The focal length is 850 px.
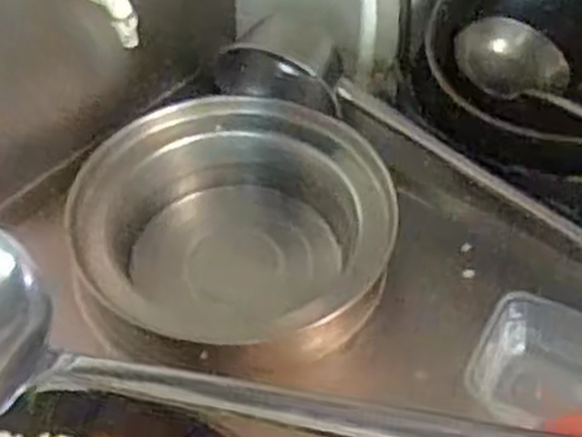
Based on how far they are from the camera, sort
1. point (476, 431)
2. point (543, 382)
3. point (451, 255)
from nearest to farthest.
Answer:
point (476, 431), point (543, 382), point (451, 255)

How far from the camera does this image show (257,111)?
0.891 meters

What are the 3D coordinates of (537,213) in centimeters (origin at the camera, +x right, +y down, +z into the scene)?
(23.2, -0.5, 79.7)

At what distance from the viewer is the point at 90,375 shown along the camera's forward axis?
400mm

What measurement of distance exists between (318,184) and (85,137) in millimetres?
271

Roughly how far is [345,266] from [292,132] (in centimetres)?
15.2

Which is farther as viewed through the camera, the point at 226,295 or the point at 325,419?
the point at 226,295

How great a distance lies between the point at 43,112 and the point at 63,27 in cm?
10.0

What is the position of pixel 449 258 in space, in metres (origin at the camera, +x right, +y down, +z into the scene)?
(0.154, 0.038, 0.822)

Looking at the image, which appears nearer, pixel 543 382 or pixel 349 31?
pixel 543 382

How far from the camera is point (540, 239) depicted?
793 mm

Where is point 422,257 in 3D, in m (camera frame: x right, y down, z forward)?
(0.128, 0.037, 0.825)

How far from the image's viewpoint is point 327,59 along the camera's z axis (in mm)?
892

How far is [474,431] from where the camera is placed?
0.354 m

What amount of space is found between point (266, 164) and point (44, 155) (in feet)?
0.811

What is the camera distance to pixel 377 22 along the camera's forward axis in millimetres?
902

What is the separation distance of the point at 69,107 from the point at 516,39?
486 millimetres

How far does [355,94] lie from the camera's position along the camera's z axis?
86.3 cm

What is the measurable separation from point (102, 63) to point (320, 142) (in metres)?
0.246

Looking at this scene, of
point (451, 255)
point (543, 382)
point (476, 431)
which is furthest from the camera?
point (451, 255)

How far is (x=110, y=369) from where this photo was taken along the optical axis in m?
0.399

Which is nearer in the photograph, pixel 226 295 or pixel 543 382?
pixel 543 382

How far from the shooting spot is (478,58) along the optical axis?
35.20 inches
